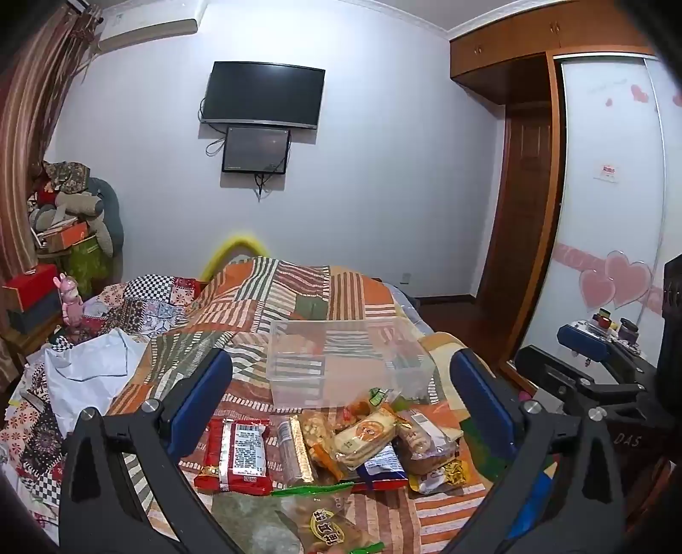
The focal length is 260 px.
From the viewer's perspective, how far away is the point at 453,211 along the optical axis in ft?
6.633

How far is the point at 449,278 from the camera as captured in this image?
227.3 centimetres

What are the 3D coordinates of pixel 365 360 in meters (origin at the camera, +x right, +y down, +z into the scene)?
(0.047, 0.167, 0.498)

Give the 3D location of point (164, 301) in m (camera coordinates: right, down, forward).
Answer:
(-0.729, 0.106, 0.897)

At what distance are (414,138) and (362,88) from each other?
533mm

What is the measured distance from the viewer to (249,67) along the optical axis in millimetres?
1149

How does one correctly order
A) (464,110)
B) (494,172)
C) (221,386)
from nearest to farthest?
(221,386), (464,110), (494,172)

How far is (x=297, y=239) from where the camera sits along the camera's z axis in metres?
1.720

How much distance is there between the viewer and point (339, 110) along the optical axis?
148.4 cm

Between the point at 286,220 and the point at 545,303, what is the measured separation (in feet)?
5.389

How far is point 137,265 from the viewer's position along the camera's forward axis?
1.388m

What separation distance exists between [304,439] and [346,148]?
5.542 feet

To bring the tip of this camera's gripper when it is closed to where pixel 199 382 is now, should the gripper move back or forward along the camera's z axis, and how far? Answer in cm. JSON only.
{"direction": "back", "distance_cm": 4.6}

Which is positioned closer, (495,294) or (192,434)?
(192,434)

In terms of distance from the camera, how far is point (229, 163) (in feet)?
4.392

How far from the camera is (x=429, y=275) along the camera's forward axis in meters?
2.186

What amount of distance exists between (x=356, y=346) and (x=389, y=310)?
34.9 centimetres

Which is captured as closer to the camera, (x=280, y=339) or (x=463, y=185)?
(x=280, y=339)

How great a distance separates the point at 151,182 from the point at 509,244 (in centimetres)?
276.8

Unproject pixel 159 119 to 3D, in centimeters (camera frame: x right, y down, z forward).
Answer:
(-115.1, -98.4, 113.1)

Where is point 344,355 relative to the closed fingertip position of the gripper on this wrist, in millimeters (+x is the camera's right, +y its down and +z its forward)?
(6, 124, 376)

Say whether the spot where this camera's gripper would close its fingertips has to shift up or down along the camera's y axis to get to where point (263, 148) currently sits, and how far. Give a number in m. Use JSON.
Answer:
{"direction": "up", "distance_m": 0.786}

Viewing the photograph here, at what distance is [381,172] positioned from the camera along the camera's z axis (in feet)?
5.659

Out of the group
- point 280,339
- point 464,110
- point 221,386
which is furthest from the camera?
point 464,110

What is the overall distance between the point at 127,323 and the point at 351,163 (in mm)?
1575

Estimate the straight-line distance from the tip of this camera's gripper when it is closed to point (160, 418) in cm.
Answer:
9.2

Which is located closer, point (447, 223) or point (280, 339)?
point (280, 339)
